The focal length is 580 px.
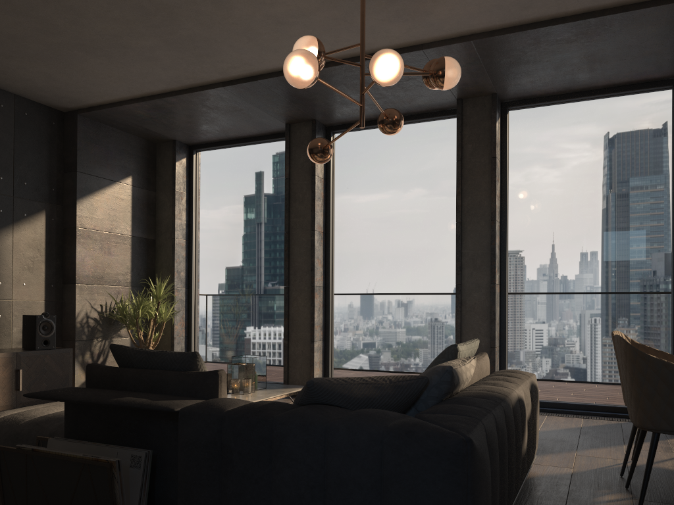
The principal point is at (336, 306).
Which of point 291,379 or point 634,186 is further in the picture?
point 291,379

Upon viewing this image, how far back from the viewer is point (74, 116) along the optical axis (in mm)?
6183

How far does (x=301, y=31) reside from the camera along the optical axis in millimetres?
4393

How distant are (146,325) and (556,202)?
15.9 feet

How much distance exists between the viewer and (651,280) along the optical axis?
5192mm

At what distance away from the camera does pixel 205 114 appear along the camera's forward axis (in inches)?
242

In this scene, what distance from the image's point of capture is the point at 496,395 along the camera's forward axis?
8.21 ft

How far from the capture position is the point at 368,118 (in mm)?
6249

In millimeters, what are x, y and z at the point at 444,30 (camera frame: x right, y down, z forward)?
(809, -2070, 4369)

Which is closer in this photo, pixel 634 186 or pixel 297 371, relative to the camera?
pixel 634 186

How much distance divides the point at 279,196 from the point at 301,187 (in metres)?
0.52

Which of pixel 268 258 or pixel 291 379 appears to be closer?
pixel 291 379

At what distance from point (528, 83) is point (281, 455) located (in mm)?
4552

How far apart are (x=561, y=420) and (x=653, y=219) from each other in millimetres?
1979

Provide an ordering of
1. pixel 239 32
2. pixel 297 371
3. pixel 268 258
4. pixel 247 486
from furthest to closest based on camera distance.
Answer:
pixel 268 258
pixel 297 371
pixel 239 32
pixel 247 486

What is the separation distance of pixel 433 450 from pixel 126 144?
6.18 meters

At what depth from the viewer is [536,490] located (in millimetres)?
3075

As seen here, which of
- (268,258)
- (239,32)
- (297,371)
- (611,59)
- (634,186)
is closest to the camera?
(239,32)

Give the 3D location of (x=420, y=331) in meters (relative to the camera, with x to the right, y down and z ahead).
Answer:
(0.88, 0.27, 6.08)

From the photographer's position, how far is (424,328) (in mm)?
6064

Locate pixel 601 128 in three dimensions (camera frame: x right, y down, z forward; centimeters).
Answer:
(245, -164, 537)

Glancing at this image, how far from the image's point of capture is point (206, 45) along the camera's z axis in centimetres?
464

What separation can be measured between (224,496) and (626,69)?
484 centimetres
